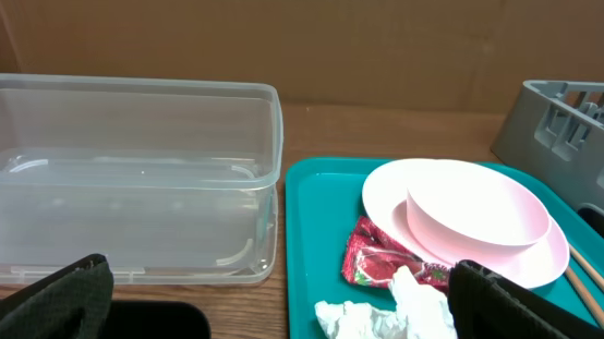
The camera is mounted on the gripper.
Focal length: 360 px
the red shiny wrapper lateral side vs the fingertips = right
range to the teal tray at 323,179 from gripper tips (centimeters) = 33
fingertips to the white napkin at 358,324 along approach axis (centimeters) = 9
Cam-frame end effector up/down to face the white napkin at 358,324 = down
the white napkin at 358,324 side relative to gripper (left/right) = right
the red shiny wrapper ahead of fingertips along the gripper's axis (centimeters) = 15
